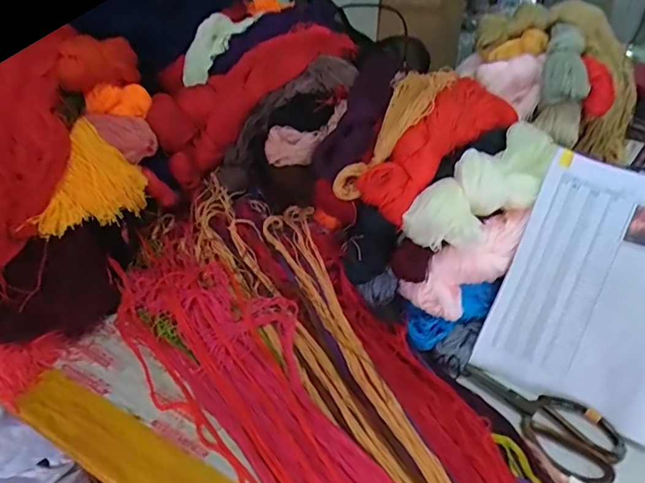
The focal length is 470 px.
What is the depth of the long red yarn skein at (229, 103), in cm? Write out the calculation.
Endpoints: (173, 175), (346, 34)
True span ≈ 35.5 cm
Span in the image = √((346 - 173)² + (175 - 34)²) = 223 px
Distance from the camera = focal length × true span / span in the image = 470 × 35.5 / 223 = 74.8 cm
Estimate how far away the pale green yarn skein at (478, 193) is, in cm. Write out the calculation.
Endpoints: (406, 236), (552, 139)
True span ≈ 23.3 cm
Span in the image = √((552 - 406)² + (236 - 139)²) = 175 px
Distance from the camera = focal length × true span / span in the image = 470 × 23.3 / 175 = 62.6 cm
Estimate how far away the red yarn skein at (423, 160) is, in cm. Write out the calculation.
Endpoints: (368, 204), (492, 93)
True span ≈ 23.4 cm
Span in the image = √((492 - 368)² + (204 - 93)²) = 166 px
Distance from the camera = focal length × true span / span in the image = 470 × 23.4 / 166 = 66.3 cm
